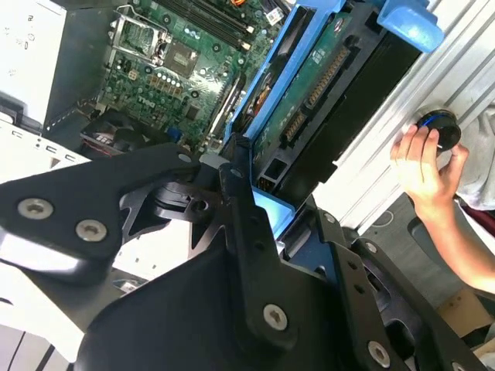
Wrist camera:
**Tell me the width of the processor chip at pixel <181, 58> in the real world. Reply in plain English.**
Just about 4.2 cm.

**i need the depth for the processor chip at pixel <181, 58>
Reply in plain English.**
43.4 cm from the camera.

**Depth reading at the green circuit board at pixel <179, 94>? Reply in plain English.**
46.3 cm.

